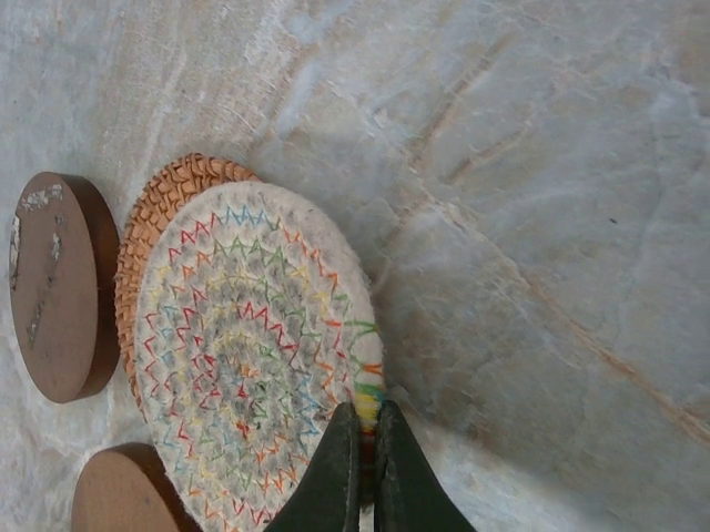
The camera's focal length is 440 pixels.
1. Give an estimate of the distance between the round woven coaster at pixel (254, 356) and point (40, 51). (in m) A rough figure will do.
~0.23 meters
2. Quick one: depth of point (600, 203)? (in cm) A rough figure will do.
~8 centimeters
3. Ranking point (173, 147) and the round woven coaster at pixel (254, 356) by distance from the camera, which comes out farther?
point (173, 147)
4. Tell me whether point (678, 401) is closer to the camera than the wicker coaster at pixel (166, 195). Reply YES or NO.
YES
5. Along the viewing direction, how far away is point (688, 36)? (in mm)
~70 millimeters
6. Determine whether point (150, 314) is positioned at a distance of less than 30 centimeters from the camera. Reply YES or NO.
YES
